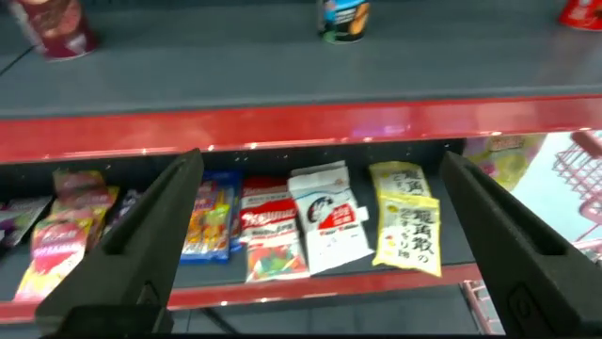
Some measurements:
### Does the crisp bag at 321,189 fit in 0.05 metres of space side to side? Reply YES or NO.
NO

### The crisp bag at 321,189 length? Answer in m. Round it. Use a full sentence.
The actual length of the crisp bag at 321,189 is close to 0.21 metres.

### For my depth test, please say which of the can at 341,13 and the crisp bag at 321,189 is the farther object. Use a full sentence.
As for the can at 341,13 and the crisp bag at 321,189, the farther away is the crisp bag.

